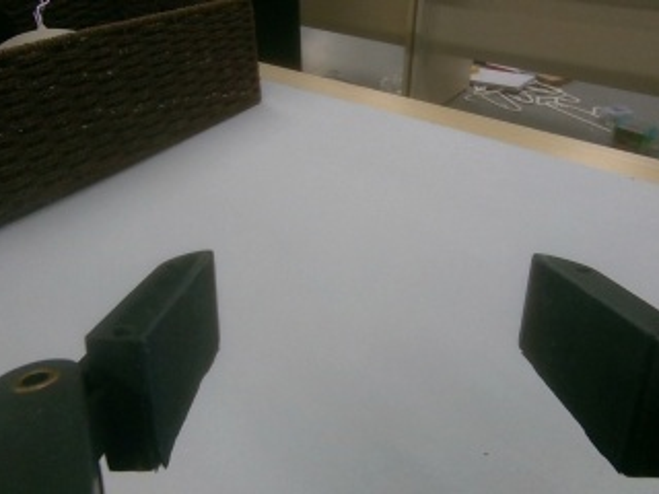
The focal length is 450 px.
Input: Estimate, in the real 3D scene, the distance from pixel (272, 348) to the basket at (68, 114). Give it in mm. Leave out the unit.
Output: 273
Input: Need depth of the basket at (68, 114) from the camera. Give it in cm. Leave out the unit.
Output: 37
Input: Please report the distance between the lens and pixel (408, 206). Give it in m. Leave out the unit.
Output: 0.37
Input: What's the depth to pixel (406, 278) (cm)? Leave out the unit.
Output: 31
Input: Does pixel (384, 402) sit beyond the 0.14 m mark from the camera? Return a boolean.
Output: True
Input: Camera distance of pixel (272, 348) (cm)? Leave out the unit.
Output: 27
